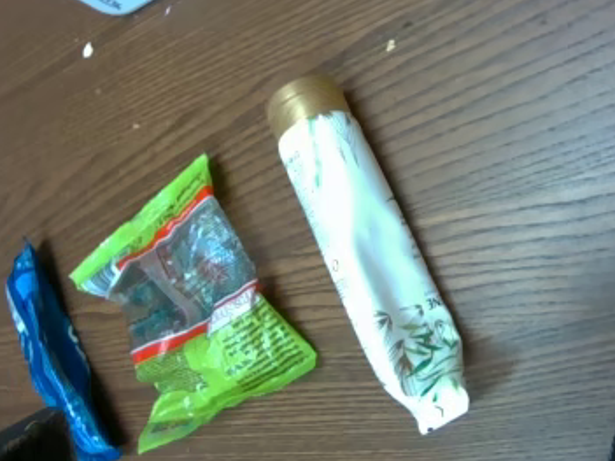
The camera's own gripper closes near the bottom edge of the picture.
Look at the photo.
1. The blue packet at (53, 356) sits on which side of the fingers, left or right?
left
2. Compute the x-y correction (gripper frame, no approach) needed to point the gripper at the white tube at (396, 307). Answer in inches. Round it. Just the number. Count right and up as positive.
(1, -4)
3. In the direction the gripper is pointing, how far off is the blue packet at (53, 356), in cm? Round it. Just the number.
30
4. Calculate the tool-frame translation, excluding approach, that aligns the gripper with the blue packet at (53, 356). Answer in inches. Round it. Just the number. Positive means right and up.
(-9, -8)
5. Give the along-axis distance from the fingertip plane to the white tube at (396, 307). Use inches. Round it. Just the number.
7
